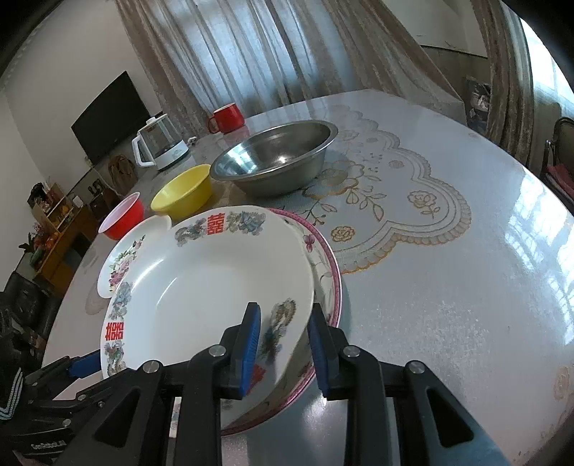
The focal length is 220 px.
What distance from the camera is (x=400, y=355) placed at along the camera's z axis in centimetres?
11.2

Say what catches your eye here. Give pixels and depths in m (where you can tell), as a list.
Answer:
- pink-rimmed plate (328, 258): 0.139 m
- red bowl (124, 215): 0.309 m
- lace mat (387, 201)
- round table (448, 287): 0.127 m
- red mug (226, 118): 0.595 m
- steel bowl (276, 158): 0.317 m

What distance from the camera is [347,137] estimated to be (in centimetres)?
33.7

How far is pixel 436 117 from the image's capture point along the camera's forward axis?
32.1 centimetres

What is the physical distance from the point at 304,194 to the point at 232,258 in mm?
122

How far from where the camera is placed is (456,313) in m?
0.113

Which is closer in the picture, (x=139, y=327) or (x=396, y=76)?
(x=139, y=327)

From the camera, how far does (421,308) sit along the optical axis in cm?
12.6

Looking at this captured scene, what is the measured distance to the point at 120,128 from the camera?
149.1 cm

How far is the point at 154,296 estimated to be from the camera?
0.189m

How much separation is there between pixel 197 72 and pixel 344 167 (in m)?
1.813

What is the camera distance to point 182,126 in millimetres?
1581

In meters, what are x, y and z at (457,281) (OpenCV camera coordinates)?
(0.131, 0.024, 0.126)

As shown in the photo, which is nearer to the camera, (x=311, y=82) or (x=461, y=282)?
(x=461, y=282)

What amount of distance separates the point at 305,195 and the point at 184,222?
139 millimetres

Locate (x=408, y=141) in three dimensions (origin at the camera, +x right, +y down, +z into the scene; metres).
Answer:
(0.200, -0.173, 0.276)

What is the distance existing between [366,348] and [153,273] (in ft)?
0.661

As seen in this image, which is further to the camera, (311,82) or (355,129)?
(311,82)
